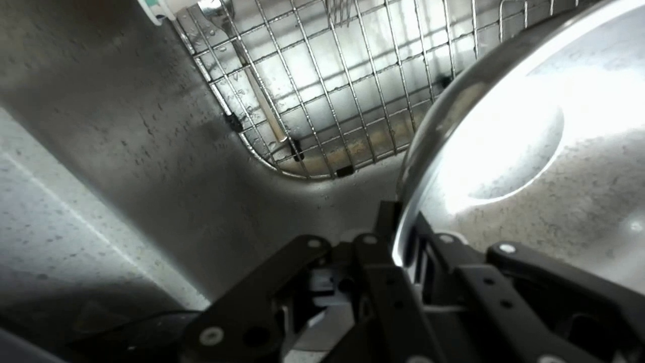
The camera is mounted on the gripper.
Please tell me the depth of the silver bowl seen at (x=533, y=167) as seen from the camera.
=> The distance between the lens and the silver bowl seen at (x=533, y=167) is 19.7 cm.
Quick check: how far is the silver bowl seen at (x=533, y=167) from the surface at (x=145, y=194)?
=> The vector from the silver bowl seen at (x=533, y=167) to the surface at (x=145, y=194) has a length of 21.4 cm.
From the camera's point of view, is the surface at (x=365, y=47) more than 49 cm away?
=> nope
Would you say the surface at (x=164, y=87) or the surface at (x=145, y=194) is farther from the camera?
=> Depth comparison of the surface at (x=164, y=87) and the surface at (x=145, y=194): the farther is the surface at (x=164, y=87).
